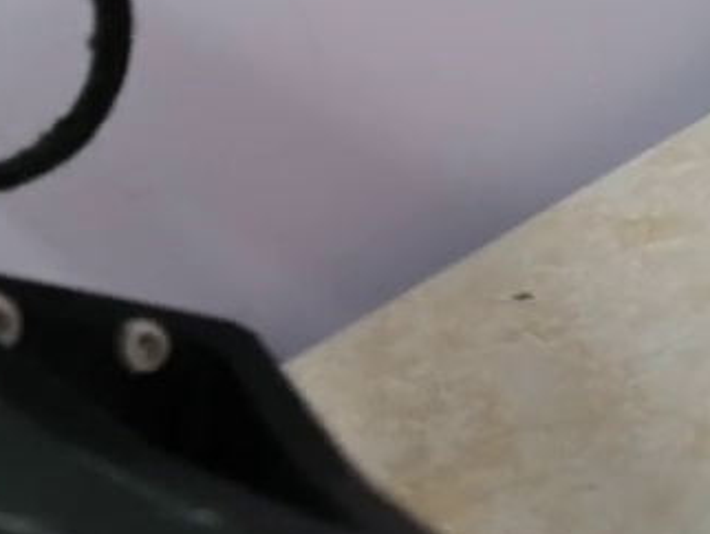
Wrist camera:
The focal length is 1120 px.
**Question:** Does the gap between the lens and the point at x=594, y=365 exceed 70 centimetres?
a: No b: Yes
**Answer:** a

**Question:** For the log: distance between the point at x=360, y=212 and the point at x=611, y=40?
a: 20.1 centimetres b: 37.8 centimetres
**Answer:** a

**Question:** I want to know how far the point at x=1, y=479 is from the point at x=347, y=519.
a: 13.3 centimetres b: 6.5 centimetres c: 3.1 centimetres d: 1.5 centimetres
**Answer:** c

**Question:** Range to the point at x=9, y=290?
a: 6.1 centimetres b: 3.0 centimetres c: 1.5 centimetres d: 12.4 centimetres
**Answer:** d

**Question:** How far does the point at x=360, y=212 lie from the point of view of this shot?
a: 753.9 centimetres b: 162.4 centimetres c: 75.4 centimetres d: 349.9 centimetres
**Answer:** c

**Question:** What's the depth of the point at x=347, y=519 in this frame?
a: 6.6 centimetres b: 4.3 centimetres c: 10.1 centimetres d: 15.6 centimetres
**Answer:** c

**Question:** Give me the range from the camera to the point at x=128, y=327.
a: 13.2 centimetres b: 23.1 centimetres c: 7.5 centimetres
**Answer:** a

